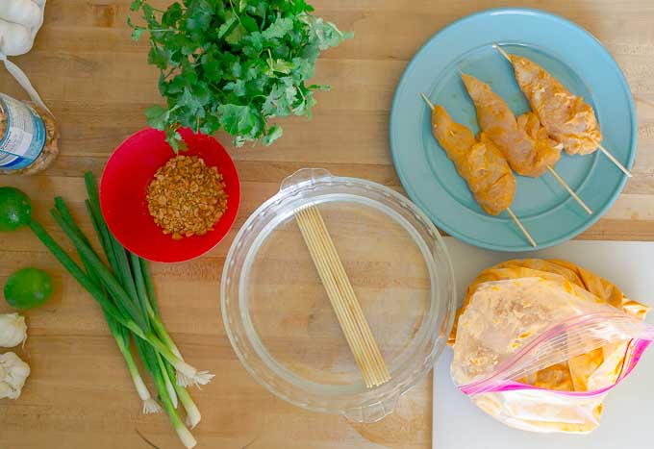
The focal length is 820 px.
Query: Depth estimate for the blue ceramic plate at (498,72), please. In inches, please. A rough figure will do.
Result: Roughly 35 in.
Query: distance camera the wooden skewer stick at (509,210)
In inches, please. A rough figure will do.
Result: Roughly 34 in.
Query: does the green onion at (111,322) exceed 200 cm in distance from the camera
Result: No.
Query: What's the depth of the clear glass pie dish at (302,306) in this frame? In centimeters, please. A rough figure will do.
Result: Roughly 88 cm.
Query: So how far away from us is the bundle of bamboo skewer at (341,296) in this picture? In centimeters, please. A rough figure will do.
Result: Roughly 87 cm.
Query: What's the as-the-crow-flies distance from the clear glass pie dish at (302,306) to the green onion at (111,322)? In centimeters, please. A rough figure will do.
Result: Roughly 21 cm.
